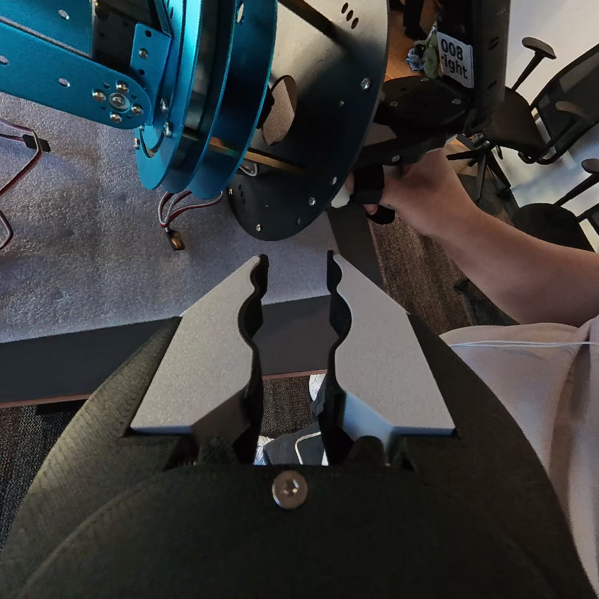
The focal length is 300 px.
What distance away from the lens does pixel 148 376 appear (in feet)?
0.250

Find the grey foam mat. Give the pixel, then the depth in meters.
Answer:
(80, 235), 0.190 meters

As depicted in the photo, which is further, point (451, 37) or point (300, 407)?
point (300, 407)

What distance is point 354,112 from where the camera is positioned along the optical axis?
13.1 centimetres

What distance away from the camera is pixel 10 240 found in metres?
0.177

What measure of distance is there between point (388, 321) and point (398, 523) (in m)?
0.053

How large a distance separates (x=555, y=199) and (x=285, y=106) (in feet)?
7.958

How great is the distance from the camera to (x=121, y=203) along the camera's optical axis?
0.205 m

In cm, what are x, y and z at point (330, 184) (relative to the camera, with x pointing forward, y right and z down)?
(14.5, 1.6, -5.8)

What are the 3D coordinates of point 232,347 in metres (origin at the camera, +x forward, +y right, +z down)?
(0.084, -0.019, 0.013)

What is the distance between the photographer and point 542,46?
1.568 m

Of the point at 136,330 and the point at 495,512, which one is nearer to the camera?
the point at 495,512

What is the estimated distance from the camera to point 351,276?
0.372 feet

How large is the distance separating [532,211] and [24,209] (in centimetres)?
178.6

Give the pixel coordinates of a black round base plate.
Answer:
(328,63)

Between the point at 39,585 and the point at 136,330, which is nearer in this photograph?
the point at 39,585

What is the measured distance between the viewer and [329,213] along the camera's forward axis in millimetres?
259

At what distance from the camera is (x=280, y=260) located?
227mm

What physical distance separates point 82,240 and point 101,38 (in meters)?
0.120
